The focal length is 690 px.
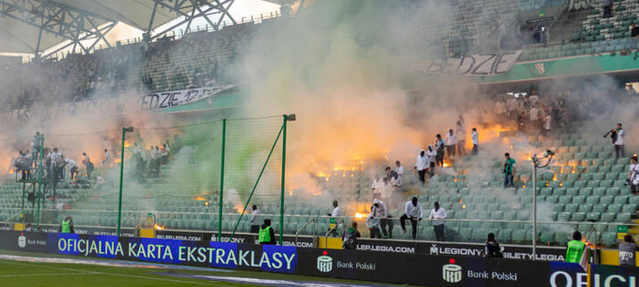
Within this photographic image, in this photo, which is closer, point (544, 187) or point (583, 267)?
point (583, 267)

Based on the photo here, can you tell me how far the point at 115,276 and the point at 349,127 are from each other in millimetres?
14325

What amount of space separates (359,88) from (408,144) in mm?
3116

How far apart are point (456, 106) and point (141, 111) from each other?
14.9 meters

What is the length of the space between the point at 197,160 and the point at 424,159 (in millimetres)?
8523

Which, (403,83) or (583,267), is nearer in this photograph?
(583,267)

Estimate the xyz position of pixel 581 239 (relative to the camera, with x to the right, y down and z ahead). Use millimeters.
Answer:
(5554, 2050, 15111)

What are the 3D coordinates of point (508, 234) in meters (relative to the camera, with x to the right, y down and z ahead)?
(4.34, 2.10, 16.31)

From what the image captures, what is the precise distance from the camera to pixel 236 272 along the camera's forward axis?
16.3 metres

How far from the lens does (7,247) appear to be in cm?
2218

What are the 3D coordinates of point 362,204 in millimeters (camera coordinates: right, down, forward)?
(1380, 1953, 22467)

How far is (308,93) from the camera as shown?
27775 mm

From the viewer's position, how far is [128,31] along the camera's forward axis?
4450 centimetres

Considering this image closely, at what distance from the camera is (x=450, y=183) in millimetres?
21586

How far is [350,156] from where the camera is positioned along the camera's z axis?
25.4 metres

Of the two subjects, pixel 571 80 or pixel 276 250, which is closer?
pixel 276 250

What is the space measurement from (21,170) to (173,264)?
458 inches

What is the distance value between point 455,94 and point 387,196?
6.09 m

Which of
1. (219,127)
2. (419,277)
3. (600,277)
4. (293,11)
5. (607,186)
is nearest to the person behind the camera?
(600,277)

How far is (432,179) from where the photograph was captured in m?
22.0

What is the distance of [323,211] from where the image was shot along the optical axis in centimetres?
2189

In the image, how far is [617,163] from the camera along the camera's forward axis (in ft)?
64.6

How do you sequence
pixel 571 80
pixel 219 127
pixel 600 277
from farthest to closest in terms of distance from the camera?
pixel 219 127, pixel 571 80, pixel 600 277
